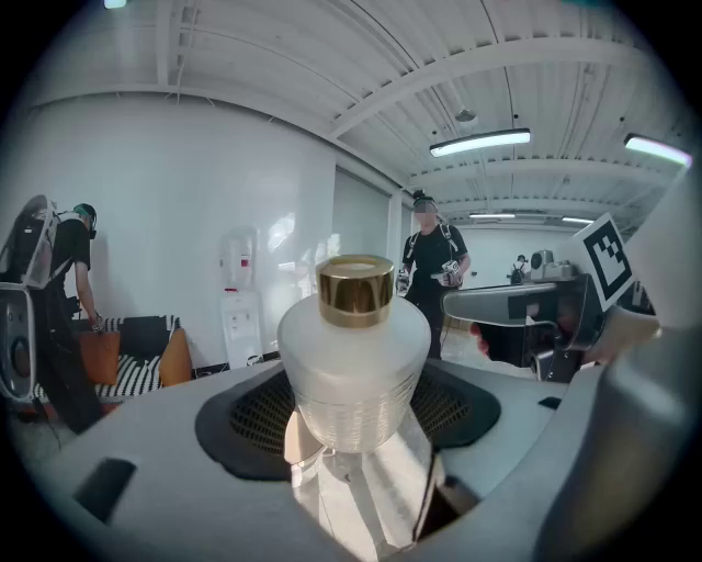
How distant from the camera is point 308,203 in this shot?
6.091 feet

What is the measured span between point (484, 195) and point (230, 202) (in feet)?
15.76

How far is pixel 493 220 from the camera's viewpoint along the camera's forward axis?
12.783 ft

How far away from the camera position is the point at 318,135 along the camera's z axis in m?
1.67

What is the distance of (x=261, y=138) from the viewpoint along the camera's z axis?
1.33m

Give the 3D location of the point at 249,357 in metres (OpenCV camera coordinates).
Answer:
(-0.898, 0.691, 1.256)

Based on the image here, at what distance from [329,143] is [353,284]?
8.750ft

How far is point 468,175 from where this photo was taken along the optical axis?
2175 millimetres

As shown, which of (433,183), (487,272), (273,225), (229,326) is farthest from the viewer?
(487,272)

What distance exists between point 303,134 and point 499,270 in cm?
576.2

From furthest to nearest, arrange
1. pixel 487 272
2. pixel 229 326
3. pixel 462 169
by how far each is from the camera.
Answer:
pixel 487 272
pixel 462 169
pixel 229 326

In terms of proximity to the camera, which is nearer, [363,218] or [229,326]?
[229,326]

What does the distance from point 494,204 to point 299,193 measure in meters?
4.30

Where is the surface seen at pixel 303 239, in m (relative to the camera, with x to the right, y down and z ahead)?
(-0.557, -0.464, 1.866)

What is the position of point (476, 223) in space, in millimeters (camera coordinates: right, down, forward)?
(4009, -1794, 4400)

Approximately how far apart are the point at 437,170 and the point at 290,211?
2.76 m

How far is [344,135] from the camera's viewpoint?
6.203 feet

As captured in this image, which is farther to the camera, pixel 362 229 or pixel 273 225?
pixel 362 229

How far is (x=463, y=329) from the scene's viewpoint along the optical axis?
2.64 metres

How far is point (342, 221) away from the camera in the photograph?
2447 mm

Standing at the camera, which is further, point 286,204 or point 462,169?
point 462,169

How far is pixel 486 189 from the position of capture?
2.49 m

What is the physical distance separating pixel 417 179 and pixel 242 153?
302.7 cm
